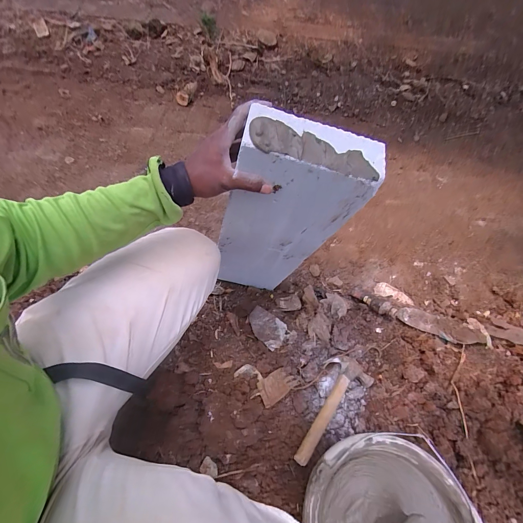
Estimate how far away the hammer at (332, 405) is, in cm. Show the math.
Edges: (355, 360), (302, 466)
True size parallel to the image plane ≈ 25.3 cm
Apparent size = √((355 − 302)² + (466 − 360)²) = 119 px
Focal length ≈ 290 px
Distance = focal length × true size ÷ apparent size = 290 × 25.3 ÷ 119 = 61.7 cm
